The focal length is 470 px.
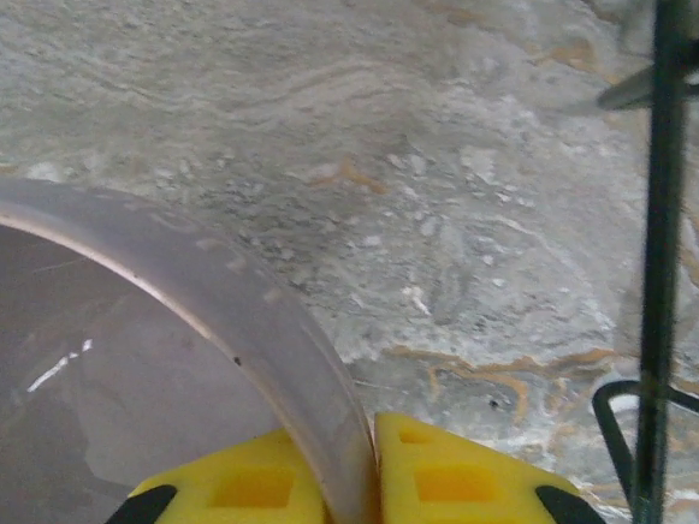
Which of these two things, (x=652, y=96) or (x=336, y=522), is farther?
(x=652, y=96)

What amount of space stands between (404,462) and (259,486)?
22 millimetres

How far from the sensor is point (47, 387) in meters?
0.114

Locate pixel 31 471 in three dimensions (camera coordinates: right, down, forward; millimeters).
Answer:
(-77, 51, 113)

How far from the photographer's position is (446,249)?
0.422ft

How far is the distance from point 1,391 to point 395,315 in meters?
0.098

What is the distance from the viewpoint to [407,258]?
5.14 inches

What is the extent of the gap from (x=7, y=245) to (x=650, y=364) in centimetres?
15.7

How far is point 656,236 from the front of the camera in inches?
4.74

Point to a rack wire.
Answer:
(657, 274)

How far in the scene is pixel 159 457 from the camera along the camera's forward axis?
0.388 feet

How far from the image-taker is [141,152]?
13.4 centimetres

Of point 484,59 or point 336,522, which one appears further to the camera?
point 484,59

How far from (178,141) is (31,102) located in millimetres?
46

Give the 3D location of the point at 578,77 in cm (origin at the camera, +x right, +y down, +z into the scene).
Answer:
(5.6, -4.6, 11.6)

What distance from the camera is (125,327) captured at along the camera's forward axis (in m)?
0.113

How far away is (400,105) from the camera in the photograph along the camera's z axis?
123 mm

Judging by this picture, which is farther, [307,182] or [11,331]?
[307,182]
